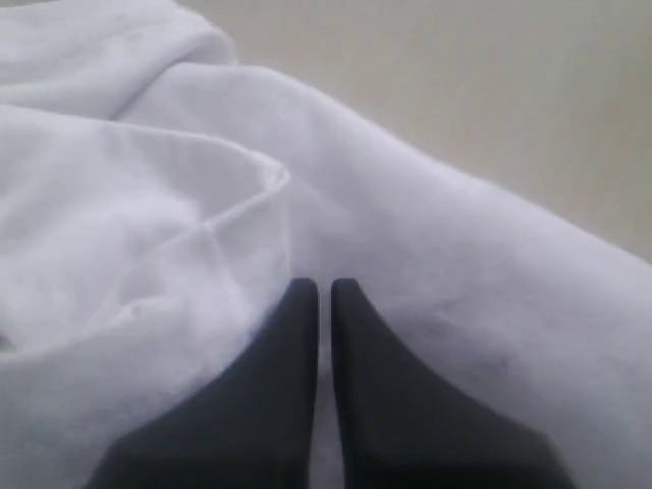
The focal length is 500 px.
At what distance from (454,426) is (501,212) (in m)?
0.10

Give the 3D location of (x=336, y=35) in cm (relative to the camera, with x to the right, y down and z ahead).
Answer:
(0.5, -6.9, 18.7)

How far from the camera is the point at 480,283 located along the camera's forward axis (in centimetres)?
14.6

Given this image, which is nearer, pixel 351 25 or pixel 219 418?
pixel 219 418

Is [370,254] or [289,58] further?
[289,58]

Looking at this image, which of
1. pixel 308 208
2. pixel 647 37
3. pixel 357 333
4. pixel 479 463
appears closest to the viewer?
pixel 479 463

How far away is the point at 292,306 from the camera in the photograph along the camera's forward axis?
0.368 feet

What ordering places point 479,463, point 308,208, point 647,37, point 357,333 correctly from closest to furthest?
point 479,463
point 357,333
point 308,208
point 647,37

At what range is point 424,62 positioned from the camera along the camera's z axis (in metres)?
0.18

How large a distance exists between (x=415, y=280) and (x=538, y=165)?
6.7 cm

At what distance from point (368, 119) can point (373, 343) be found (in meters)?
0.10

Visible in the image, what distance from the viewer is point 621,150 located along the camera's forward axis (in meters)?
0.17

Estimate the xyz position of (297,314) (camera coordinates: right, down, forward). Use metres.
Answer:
(-0.006, 0.020, 0.108)

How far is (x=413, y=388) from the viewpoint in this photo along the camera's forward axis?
0.08 m

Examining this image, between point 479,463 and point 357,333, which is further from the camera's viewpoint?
point 357,333

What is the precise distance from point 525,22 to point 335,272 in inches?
4.50

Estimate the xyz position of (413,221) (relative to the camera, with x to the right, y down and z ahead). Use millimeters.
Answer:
(25, 0, 142)

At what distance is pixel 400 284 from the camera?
14.2cm

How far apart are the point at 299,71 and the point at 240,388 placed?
0.13 meters

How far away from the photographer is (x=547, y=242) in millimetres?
150

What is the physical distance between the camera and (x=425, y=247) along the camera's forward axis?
0.14m

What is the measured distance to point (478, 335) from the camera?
0.476ft
